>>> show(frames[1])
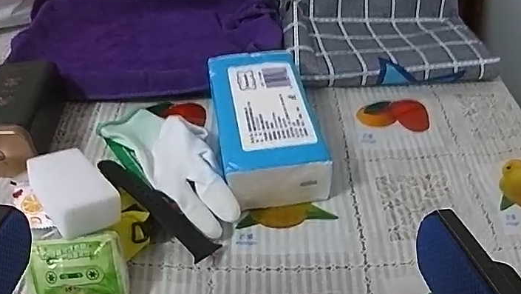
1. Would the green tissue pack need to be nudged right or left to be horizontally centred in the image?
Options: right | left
right
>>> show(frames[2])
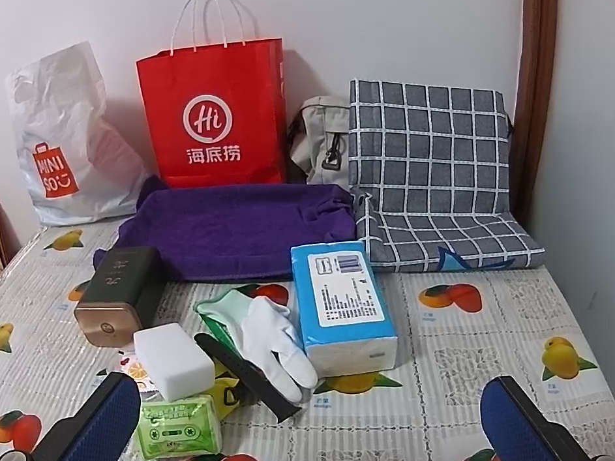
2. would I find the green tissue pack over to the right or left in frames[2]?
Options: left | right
left
